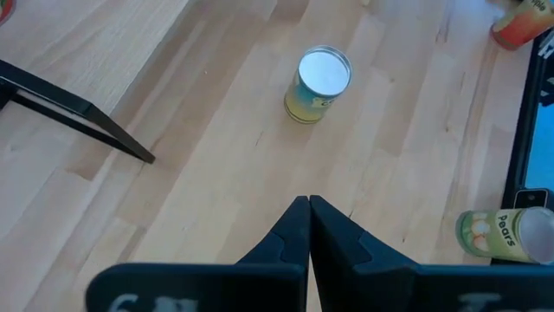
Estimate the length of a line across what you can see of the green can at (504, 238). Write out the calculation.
Actual size: about 6.2 cm
Opposite edges: (504, 210), (504, 258)
Apparent size = 258 - 210 = 48 px
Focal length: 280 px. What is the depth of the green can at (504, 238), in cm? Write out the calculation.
Distance from the camera = focal length * actual size / apparent size = 280 * 6.2 / 48 = 36.2 cm
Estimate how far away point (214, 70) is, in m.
0.42
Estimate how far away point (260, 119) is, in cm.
41.7
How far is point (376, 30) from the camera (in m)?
0.49
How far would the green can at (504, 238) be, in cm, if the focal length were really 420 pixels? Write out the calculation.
Distance from the camera = focal length * actual size / apparent size = 420 * 6.2 / 48 = 54.2 cm
